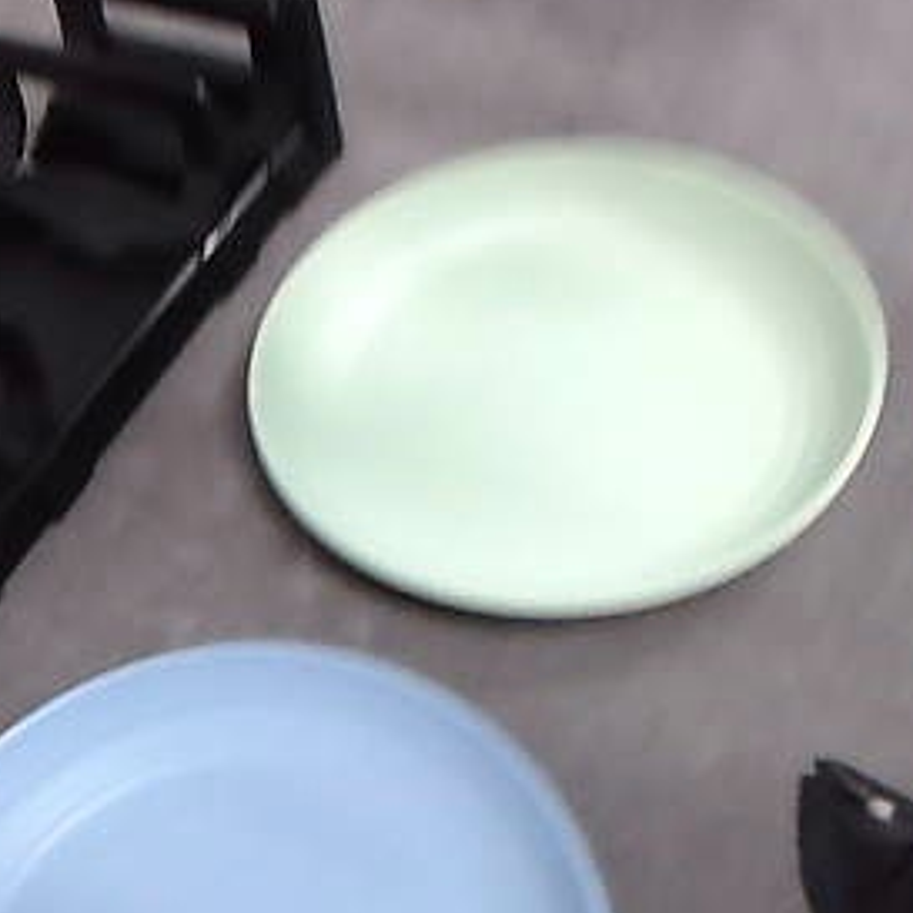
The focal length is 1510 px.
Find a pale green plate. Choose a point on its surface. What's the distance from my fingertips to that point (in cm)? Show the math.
Where the fingertips would meet: pixel (292, 820), depth: about 13.3 cm
Pale green plate: pixel (570, 379), depth: about 51.1 cm
Forward = object depth - fingertip depth = 51.1 - 13.3 = 37.8 cm
Right of the fingertips: about 9.3 cm
Down from the fingertips: about -7.2 cm
Distance = sqrt(forward^2 + right^2 + down^2) = sqrt(37.8^2 + 9.3^2 + (-7.2)^2) = 39.6 cm
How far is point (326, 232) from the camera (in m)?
0.580
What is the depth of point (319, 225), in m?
0.584
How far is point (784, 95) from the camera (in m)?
0.579
